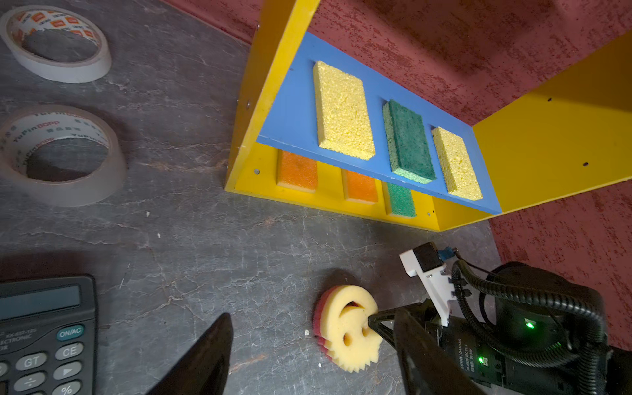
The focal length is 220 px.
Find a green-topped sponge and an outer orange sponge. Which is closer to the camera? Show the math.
Green-topped sponge: pixel (409, 152), depth: about 31.5 cm
Outer orange sponge: pixel (297, 171), depth: about 37.2 cm
Depths: 31.5 < 37.2
Answer: green-topped sponge
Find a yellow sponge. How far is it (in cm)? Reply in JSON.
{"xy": [345, 135], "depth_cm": 26.7}
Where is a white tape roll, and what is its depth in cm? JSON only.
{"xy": [58, 117], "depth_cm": 23.9}
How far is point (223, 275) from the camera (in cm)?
29.5
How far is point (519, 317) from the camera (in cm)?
19.9
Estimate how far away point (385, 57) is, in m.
0.510
